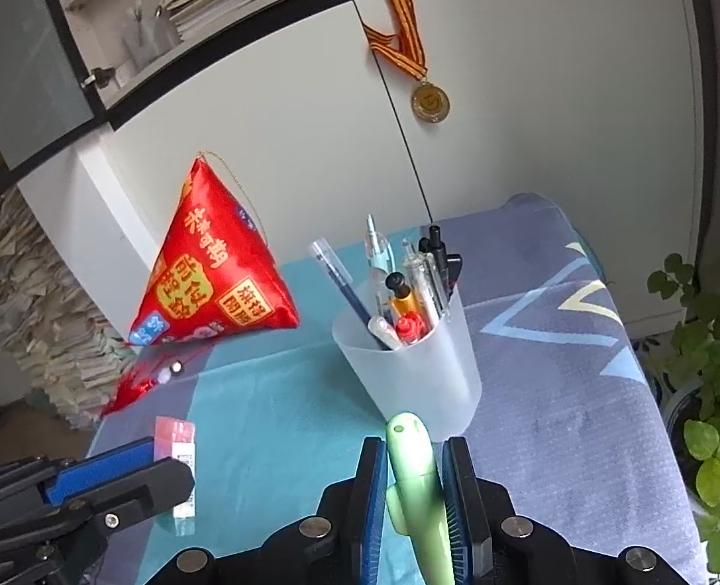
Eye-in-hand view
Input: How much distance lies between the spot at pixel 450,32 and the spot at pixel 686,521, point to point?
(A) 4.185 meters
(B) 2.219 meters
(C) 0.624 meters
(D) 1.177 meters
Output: (C) 0.624 meters
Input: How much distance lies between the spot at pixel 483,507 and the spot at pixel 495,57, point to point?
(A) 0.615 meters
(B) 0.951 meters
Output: (A) 0.615 meters
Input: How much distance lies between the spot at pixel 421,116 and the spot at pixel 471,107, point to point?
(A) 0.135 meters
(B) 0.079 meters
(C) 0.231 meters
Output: (B) 0.079 meters
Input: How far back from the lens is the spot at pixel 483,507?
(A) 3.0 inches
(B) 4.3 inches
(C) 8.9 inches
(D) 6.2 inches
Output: (A) 3.0 inches
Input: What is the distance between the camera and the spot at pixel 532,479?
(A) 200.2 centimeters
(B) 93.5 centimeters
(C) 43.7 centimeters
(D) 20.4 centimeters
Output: (D) 20.4 centimeters
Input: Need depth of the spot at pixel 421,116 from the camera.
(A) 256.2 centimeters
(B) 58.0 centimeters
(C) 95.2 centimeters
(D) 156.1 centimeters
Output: (B) 58.0 centimeters
